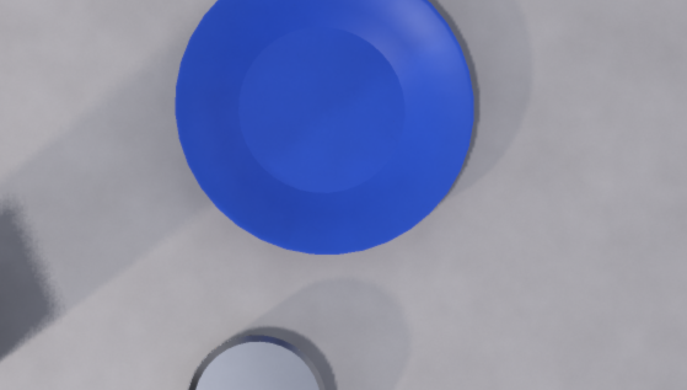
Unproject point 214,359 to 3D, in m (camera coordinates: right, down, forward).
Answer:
(-0.077, 0.099, 1.023)

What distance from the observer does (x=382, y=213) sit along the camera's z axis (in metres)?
1.064

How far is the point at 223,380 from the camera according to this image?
3.354ft

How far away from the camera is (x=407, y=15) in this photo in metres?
1.077

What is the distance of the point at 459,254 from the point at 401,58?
130 millimetres

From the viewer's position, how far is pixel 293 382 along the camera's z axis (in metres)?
1.027

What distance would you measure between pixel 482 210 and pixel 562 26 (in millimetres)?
132

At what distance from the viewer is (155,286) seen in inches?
41.65

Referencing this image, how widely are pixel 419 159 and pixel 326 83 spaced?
76 millimetres

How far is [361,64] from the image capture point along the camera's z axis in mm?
1084

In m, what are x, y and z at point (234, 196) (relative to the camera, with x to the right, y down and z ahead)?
(-0.068, 0.001, 1.051)

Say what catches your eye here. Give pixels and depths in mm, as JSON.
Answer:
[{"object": "plate", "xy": [323, 106], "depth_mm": 1078}]

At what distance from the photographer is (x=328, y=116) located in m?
1.078

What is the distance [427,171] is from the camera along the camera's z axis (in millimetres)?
1070
